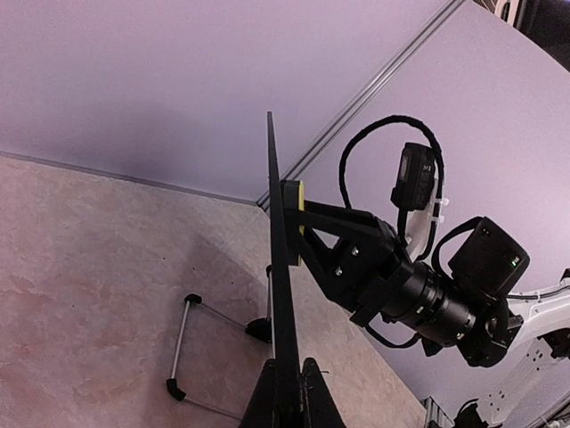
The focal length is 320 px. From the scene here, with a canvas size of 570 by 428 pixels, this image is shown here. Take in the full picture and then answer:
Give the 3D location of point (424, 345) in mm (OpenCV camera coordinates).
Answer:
(142, 134, 283)

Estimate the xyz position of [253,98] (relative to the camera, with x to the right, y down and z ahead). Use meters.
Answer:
(-0.065, -0.233, 0.601)

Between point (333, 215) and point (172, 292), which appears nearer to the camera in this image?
point (333, 215)

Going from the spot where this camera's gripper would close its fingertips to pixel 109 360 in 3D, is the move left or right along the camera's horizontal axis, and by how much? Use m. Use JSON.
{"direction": "left", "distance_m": 0.169}

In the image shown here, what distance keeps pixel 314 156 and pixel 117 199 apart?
604 mm

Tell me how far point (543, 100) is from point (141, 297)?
976mm

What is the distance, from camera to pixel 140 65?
0.39m

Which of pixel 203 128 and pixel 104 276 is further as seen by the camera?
pixel 203 128

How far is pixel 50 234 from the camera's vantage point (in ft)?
0.95

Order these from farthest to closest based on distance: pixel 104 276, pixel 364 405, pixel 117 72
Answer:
pixel 364 405
pixel 117 72
pixel 104 276

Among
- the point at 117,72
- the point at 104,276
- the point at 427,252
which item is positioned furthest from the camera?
the point at 117,72

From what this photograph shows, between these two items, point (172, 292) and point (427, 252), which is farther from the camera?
point (172, 292)

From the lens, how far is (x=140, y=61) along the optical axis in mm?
384

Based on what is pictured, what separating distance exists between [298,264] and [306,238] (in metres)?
0.02

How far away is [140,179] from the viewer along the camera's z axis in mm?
561

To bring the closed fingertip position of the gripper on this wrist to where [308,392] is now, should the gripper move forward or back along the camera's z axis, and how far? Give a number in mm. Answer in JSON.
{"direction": "back", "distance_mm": 23}

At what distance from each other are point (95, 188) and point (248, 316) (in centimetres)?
30.3

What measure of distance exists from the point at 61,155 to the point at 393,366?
0.89 meters

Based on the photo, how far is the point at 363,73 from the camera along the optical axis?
76.8 cm

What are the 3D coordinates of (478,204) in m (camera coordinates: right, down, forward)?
(0.482, -0.025, 0.685)

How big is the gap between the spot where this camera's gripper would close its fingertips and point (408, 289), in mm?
176

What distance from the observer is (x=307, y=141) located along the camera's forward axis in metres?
0.86

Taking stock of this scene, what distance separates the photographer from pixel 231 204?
742mm

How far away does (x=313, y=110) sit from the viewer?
0.77 metres

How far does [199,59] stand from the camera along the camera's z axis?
1.474ft

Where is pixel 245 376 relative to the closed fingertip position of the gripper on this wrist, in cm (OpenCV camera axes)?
(-5.2, 15.4, 26.6)

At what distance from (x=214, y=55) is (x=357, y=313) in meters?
0.44
